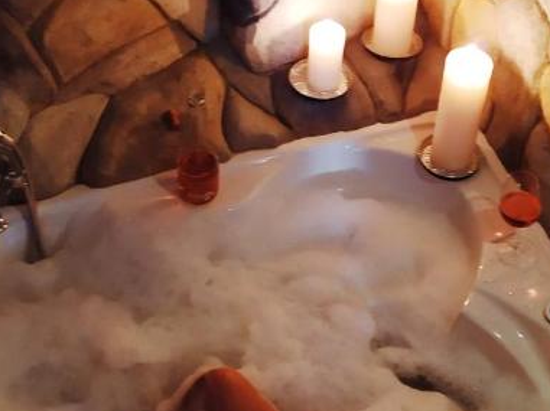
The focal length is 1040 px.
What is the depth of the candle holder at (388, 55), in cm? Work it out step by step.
Endpoints: (360, 42), (422, 48)
Real size ≈ 13.4 cm
Size in the image = √((422 − 360)² + (48 − 42)²) = 62 px
Distance = focal length × real size / size in the image = 1040 × 13.4 / 62 = 224.8 cm
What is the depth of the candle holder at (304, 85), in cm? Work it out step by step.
Endpoints: (287, 77), (349, 87)
Real size ≈ 13.1 cm
Size in the image = √((349 − 287)² + (87 − 77)²) = 63 px
Distance = focal length × real size / size in the image = 1040 × 13.1 / 63 = 216.3 cm
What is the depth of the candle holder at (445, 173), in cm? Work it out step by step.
Endpoints: (416, 156), (480, 166)
Real size ≈ 12.9 cm
Size in the image = √((480 − 416)² + (166 − 156)²) = 65 px
Distance = focal length × real size / size in the image = 1040 × 12.9 / 65 = 206.4 cm
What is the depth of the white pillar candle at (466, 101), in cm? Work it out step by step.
Endpoints: (473, 43), (448, 176)
Real size ≈ 25.9 cm
Size in the image = √((473 − 448)² + (176 − 43)²) = 135 px
Distance = focal length × real size / size in the image = 1040 × 25.9 / 135 = 199.5 cm
